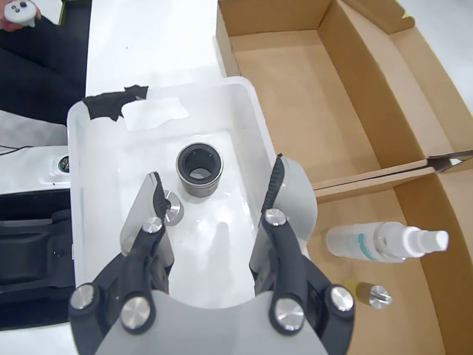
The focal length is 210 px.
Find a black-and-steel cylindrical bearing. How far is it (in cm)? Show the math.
Location: (199, 164)
Endpoints: (176, 162), (220, 176)
Size in pixels = √((220 - 176)² + (176 - 162)²) = 46 px
Physical size ≈ 5.1 cm
Depth = focal length × physical size / size in pixels = 210 × 5.1 / 46 = 23.3 cm
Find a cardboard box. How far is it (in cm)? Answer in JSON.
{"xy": [357, 99], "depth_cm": 33.1}
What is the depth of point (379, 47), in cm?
32.9
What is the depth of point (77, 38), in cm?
54.9
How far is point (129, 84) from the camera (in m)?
0.332
